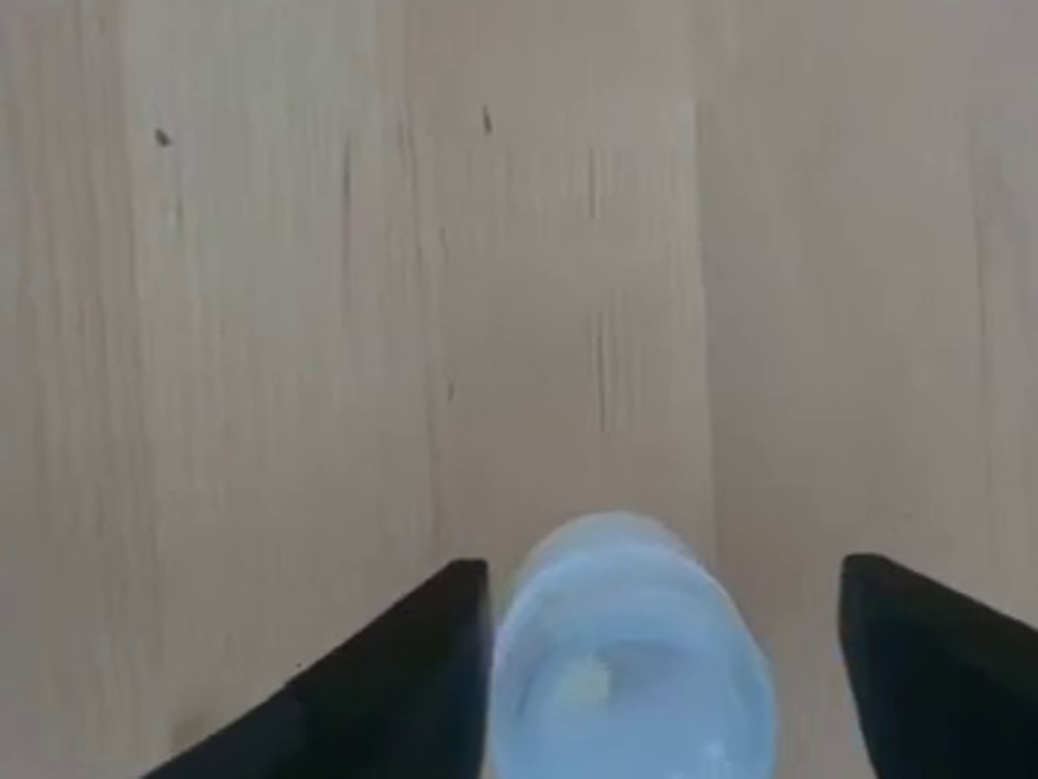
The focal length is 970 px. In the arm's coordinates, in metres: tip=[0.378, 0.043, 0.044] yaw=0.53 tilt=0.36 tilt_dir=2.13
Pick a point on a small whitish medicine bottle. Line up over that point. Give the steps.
Small whitish medicine bottle: at (632, 694)
Spot straight below the gripper: (648, 559)
Offset right in the picture ~ -0.004 m
Offset up in the picture ~ -0.013 m
Picture right, in the arm's axes = (cos(yaw), sin(yaw)) = (cos(0.53), sin(0.53)) = (0.863, 0.506)
Picture up, in the arm's axes = (-sin(yaw), cos(yaw)) = (-0.506, 0.863)
Move = offset right * picture right + offset up * picture up = -0.004 * (0.863, 0.506) + (-0.013) * (-0.506, 0.863) = (0.003, -0.013) m
Goal = tip + move = (0.378, 0.043) + (0.003, -0.013) = (0.381, 0.030) m
Distance to move = sqrt(0.003**2 + (-0.013)**2) = 0.013 m
Lined up before the move (within 0.02 m)? 0.013 < 0.02, so yes
